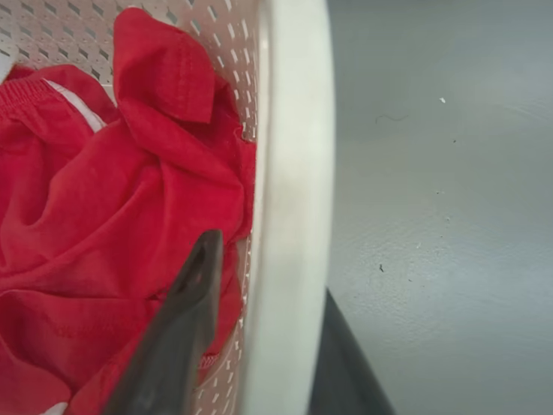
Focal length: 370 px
[request] Does the spot at pixel column 99, row 352 lie farther from the camera than the spot at pixel column 502, row 292? (yes/no)
[reply] no
[request] Which is more close to camera, the spot at pixel column 176, row 233 or the spot at pixel column 427, row 374?
[reply] the spot at pixel column 176, row 233
[request] Can you tell how far the spot at pixel column 533, row 373 is from the camera?
[reply] 19.5 cm
[request] How far is the spot at pixel column 430, row 404 from me, looking through this camera?
[reply] 19.3 cm
[request] Estimate depth: the spot at pixel column 491, row 278.
[reply] 20.7 cm
